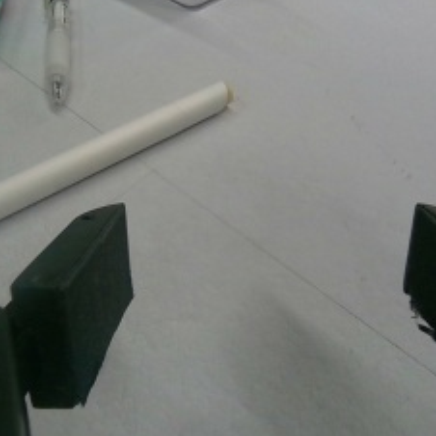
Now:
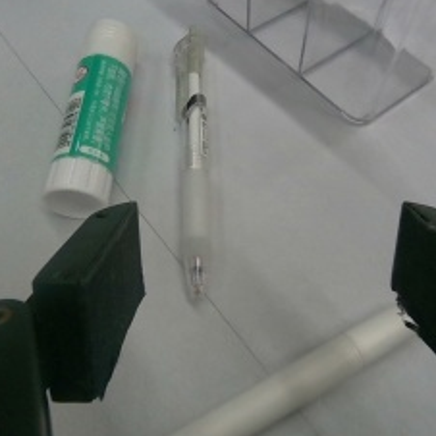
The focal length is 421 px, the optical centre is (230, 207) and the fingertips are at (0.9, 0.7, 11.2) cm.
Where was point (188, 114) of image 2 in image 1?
[52, 3]
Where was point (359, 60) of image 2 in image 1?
out of view
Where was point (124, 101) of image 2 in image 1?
out of view
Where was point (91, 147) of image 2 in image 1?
out of view
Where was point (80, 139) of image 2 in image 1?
out of view
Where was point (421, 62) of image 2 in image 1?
out of view
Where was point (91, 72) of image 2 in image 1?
out of view
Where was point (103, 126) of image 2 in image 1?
out of view
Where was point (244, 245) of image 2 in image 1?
[98, 75]
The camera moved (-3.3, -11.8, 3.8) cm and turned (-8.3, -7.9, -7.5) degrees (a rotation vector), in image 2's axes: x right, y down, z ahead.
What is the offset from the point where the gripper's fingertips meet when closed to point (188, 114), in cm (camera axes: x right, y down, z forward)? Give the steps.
In image 1: (52, 3)
Lens distortion: small
Corrected for the turn = (52, 3) rotated by (8.3, 7.9, 7.5) degrees = (137, -86)
Shift in y = -86 − 114 = -200 px
Pixels from centre = -86 − 207 = -293 px
Depth = (focal length × move down − pixels from centre × move ahead) / shift = (421 × (-11.8) − (-293) × 3.8) / (-200) = (-4967.8 − (-1113.4)) / (-200) = -3854.4 / (-200) = 19.3 cm
Right of the camera = (x − centre x) × depth / focal length = (188 − 230) × 19.3 / 421 = -1.9 cm
Down from the camera = (y − centre y) × depth / focal length = (114 − 207) × 19.3 / 421 = -4.3 cm
Offset = (right, down, depth) − fingertips = (-1.9, -4.3, 19.3) − (0.9, 0.7, 11.2) = (-2.8, -5.0, 8.1) cm
Would the fingertips close on that exact spot? no
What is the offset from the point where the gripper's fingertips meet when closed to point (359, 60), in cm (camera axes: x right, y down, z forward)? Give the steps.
In image 1: out of view, so can't triangulate
Depth by eye ≈ 17.2 cm
Right of the camera = (x − centre x) × depth / focal length = (359 − 230) × 17.2 / 421 = 5.3 cm
Down from the camera = (y − centre y) × depth / focal length = (60 − 207) × 17.2 / 421 = -6.0 cm
Offset = (right, down, depth) − fingertips = (5.3, -6.0, 17.2) − (0.9, 0.7, 11.2) = (4.4, -6.7, 6.0) cm
Would the fingertips close on that exact spot? no
